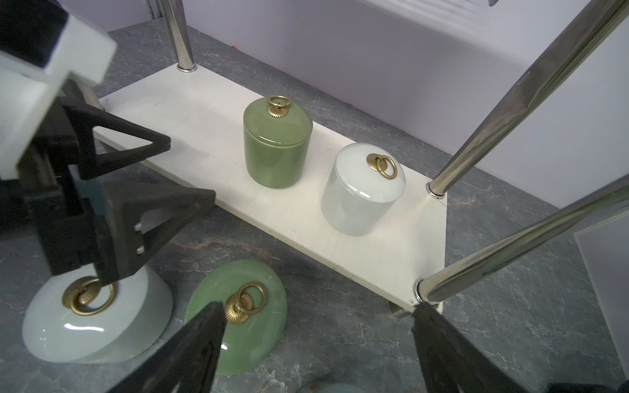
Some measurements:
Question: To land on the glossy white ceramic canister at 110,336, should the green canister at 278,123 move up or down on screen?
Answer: Down.

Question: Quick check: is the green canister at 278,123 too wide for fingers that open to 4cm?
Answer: Yes.

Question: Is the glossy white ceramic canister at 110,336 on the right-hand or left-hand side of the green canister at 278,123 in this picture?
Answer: Left.

